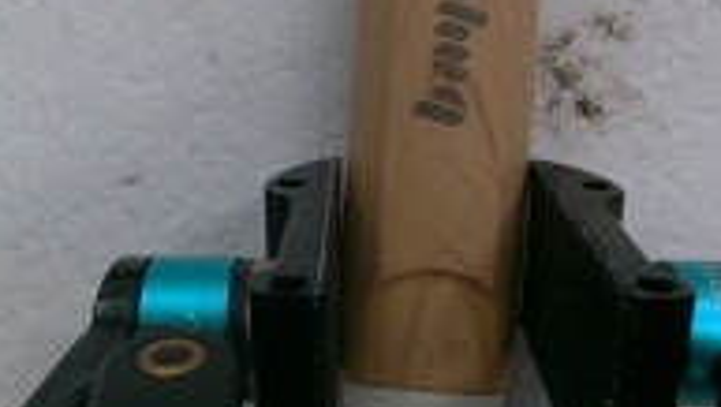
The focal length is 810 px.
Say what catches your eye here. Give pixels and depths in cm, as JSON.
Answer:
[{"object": "wooden handle", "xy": [446, 80], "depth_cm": 8.8}]

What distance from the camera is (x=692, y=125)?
0.119 metres

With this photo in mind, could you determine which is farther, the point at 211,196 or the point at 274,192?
the point at 211,196

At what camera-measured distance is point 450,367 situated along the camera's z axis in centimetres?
8.8

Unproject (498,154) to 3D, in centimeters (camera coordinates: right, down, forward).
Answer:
(1.5, -0.5, 8.8)

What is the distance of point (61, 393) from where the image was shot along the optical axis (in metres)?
0.070

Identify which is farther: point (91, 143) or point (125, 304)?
point (91, 143)

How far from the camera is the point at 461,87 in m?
0.088

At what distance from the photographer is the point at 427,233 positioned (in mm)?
86

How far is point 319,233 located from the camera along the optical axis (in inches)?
3.16

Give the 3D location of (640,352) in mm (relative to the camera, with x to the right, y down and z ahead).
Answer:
(24, 13, 71)

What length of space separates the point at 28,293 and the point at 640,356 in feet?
0.273

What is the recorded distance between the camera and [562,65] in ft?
0.398

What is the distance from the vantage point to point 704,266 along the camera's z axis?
0.079 metres

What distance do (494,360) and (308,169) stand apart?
30 mm

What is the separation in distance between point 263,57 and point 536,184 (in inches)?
1.97

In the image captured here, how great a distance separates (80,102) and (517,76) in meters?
0.066

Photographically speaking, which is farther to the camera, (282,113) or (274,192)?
(282,113)
